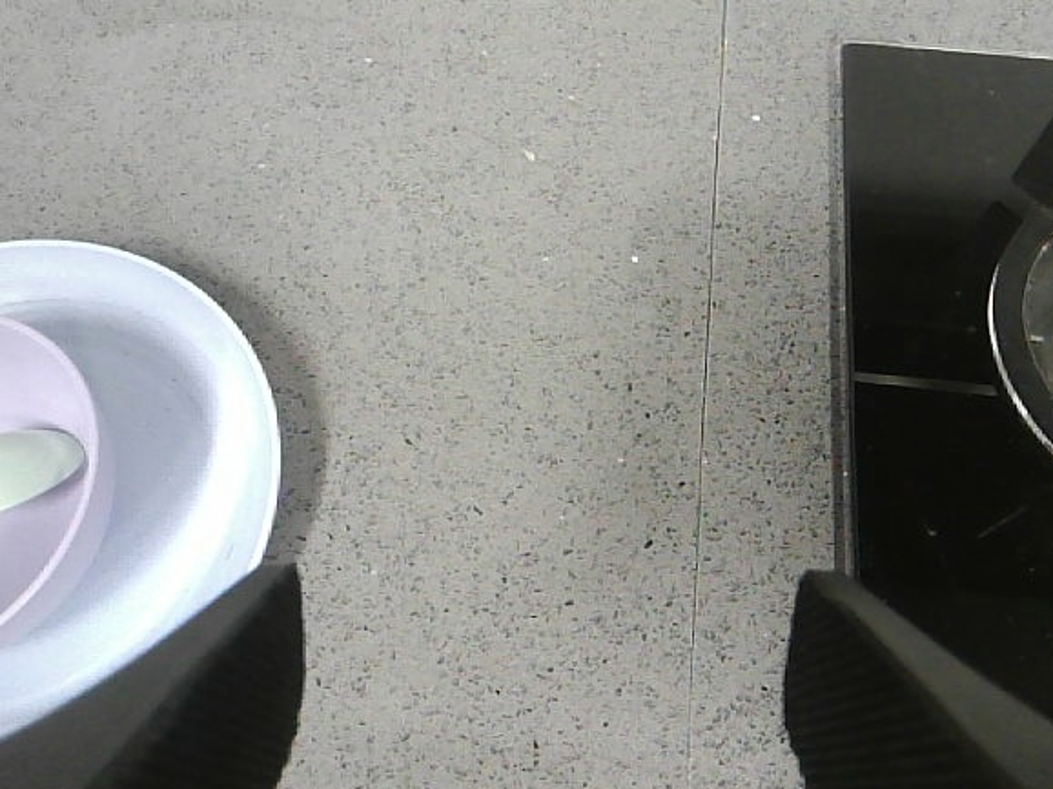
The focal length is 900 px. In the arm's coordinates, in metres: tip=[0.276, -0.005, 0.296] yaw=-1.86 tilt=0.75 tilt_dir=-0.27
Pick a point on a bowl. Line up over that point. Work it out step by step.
Bowl: pixel (33, 551)
Where the gripper would land: (553, 721)
Gap right in the picture ~ -0.198 m
Gap up in the picture ~ 0.060 m
Picture right, in the arm's axes = (cos(yaw), sin(yaw)) = (cos(-1.86), sin(-1.86)) = (-0.285, -0.958)
Picture up, in the arm's axes = (-sin(yaw), cos(yaw)) = (0.958, -0.285)
Move = gap right * picture right + gap up * picture up = -0.198 * (-0.285, -0.958) + 0.060 * (0.958, -0.285) = (0.114, 0.173) m
Goal = tip + move = (0.276, -0.005) + (0.114, 0.173) = (0.390, 0.168) m
Distance to move = sqrt(0.114**2 + 0.173**2) = 0.207 m
Already lined up (within 0.02 m)? 0.207 >= 0.02, so no
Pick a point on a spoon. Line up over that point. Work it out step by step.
Spoon: pixel (26, 463)
Where the gripper would land: (553, 721)
Gap right in the picture ~ -0.198 m
Gap up in the picture ~ 0.088 m
Picture right, in the arm's axes = (cos(yaw), sin(yaw)) = (cos(-1.86), sin(-1.86)) = (-0.285, -0.958)
Picture up, in the arm's axes = (-sin(yaw), cos(yaw)) = (0.958, -0.285)
Move = gap right * picture right + gap up * picture up = -0.198 * (-0.285, -0.958) + 0.088 * (0.958, -0.285) = (0.141, 0.165) m
Goal = tip + move = (0.276, -0.005) + (0.141, 0.165) = (0.417, 0.160) m
Distance to move = sqrt(0.141**2 + 0.165**2) = 0.217 m
Already lined up (within 0.02 m)? 0.217 >= 0.02, so no
